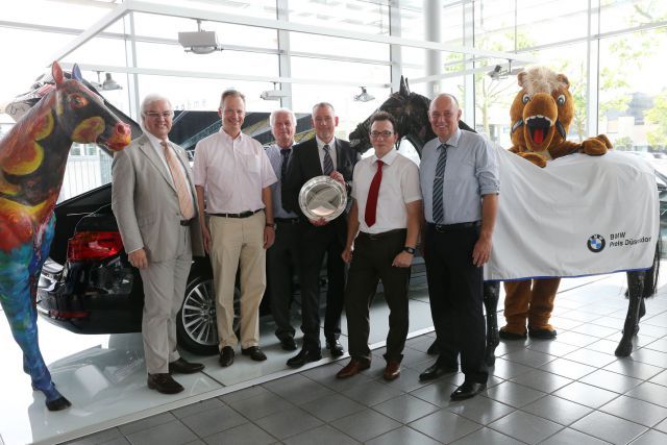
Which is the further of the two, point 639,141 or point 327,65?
point 327,65

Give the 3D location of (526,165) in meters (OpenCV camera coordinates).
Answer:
(1.22, -0.36, 3.55)

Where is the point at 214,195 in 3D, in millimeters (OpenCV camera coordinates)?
(-728, -165, 3443)

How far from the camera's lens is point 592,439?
256 cm

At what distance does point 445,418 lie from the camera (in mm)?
2812

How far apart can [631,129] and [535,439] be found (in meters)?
6.96

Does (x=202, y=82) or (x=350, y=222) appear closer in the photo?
(x=350, y=222)

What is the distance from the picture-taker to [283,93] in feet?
25.3

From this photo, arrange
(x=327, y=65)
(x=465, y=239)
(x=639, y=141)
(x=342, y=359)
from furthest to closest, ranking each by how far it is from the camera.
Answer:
(x=327, y=65), (x=639, y=141), (x=342, y=359), (x=465, y=239)

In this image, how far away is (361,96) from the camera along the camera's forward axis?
321 inches

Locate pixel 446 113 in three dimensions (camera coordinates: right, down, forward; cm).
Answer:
(61, -59, 303)

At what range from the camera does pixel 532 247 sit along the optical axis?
3555 millimetres

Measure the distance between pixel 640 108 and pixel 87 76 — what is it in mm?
7708

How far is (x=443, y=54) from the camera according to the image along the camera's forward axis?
9.42 metres

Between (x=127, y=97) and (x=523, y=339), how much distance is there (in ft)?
20.6

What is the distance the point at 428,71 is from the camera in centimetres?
858

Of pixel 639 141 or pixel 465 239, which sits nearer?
pixel 465 239

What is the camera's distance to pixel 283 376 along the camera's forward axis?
3.40m

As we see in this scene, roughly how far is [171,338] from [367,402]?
127 cm

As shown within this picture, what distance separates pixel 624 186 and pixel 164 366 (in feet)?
10.2

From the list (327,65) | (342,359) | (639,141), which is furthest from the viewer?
(327,65)

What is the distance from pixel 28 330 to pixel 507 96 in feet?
29.5

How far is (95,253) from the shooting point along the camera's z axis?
3270mm
